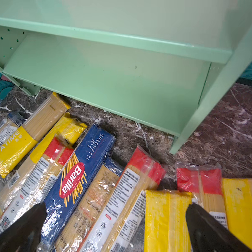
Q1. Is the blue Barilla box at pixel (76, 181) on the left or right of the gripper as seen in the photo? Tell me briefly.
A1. My answer: left.

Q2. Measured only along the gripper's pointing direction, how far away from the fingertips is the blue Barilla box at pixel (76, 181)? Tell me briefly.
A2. Something like 0.188 meters.

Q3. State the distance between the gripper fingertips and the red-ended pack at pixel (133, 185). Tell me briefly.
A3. 0.219 meters in a straight line.

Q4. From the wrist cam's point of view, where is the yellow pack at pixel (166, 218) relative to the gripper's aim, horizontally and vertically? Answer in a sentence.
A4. Move 0.100 meters right and 0.174 meters down.

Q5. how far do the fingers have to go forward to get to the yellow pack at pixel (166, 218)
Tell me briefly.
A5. Approx. 0.107 meters.

